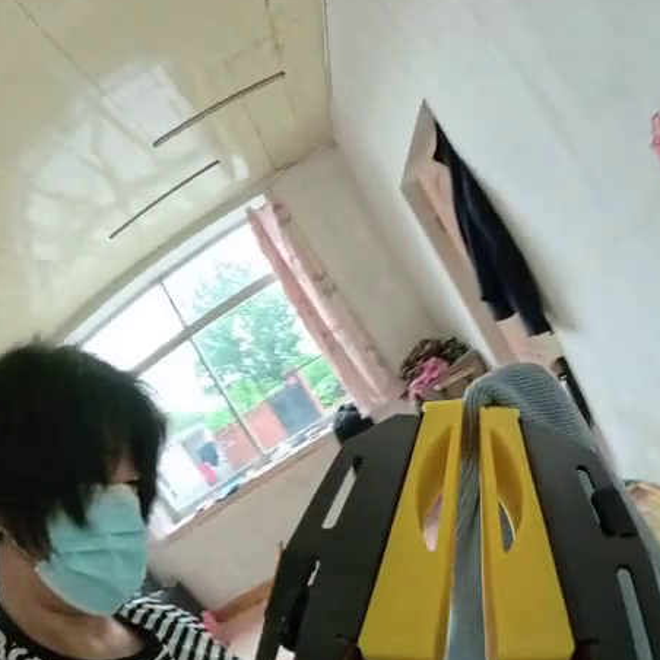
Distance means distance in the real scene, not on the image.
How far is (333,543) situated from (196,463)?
463.2cm

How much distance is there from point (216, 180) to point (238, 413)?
87.75 inches

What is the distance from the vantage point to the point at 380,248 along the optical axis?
3.933 m

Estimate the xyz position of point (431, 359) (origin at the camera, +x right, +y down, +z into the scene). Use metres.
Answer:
(0.792, 0.228, 3.186)

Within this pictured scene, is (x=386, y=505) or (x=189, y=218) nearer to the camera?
(x=386, y=505)

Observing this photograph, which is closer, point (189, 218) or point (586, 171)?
point (586, 171)

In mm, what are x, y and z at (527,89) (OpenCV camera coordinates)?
(508, -732, 1019)

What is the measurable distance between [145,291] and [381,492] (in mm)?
4811

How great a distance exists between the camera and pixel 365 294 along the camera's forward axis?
3922 millimetres

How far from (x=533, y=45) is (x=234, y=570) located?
4.746 metres

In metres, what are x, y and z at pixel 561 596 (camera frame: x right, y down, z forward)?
(0.036, 0.044, 0.051)

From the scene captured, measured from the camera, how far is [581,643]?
0.043 metres

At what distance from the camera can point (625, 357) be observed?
1.130 meters

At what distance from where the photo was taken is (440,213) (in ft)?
8.797

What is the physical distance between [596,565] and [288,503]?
425.0cm

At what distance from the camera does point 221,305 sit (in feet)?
14.139

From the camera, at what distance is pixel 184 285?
14.328 feet

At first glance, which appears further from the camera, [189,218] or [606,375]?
[189,218]

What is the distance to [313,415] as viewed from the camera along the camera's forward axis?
416.1cm

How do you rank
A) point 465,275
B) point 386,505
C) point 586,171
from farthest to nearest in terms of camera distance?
1. point 465,275
2. point 586,171
3. point 386,505

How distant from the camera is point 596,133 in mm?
839

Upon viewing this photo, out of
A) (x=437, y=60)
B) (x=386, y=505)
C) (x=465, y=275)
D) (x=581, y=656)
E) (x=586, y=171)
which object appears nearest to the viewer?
(x=581, y=656)

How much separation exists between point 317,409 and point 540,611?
4.178 metres
